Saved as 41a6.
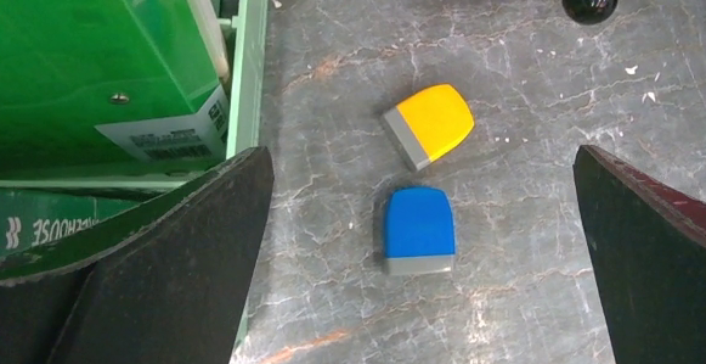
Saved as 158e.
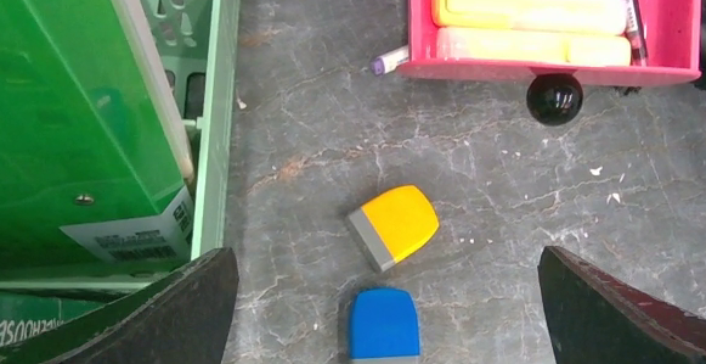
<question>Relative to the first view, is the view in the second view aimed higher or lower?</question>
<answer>higher</answer>
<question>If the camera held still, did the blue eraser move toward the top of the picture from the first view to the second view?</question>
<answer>no</answer>
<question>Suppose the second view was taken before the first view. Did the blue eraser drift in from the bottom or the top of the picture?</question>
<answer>the bottom</answer>
